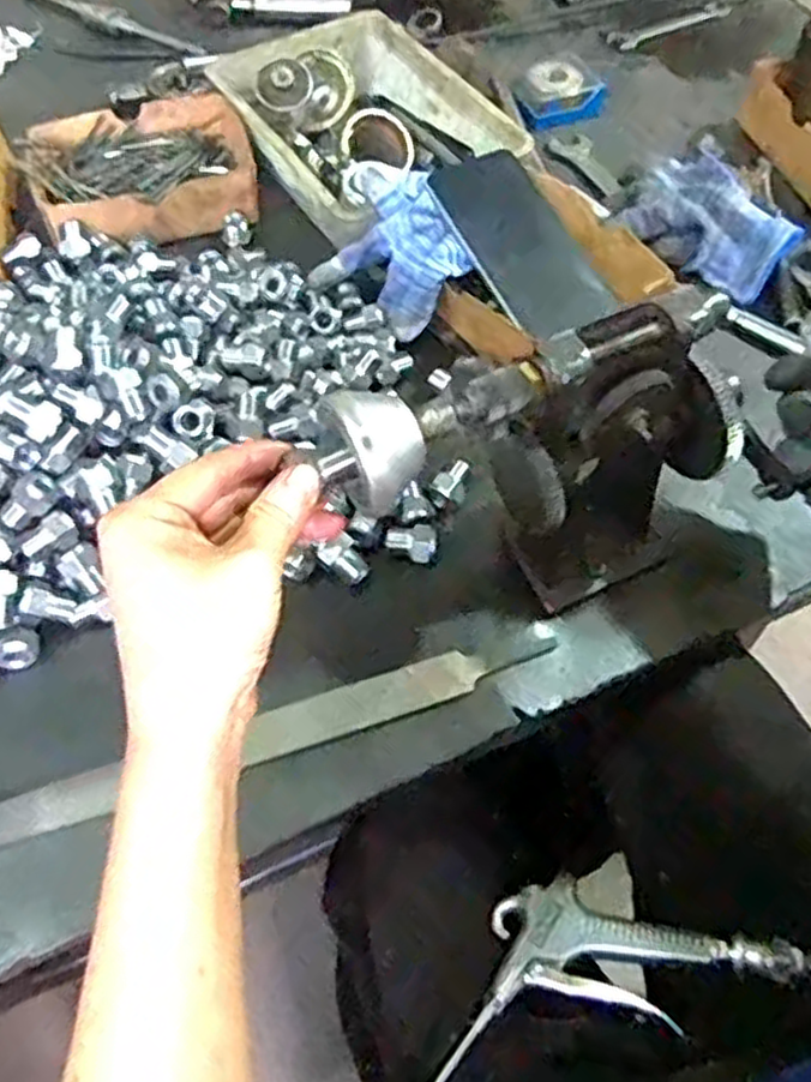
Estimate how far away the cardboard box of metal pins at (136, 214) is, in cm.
71.7
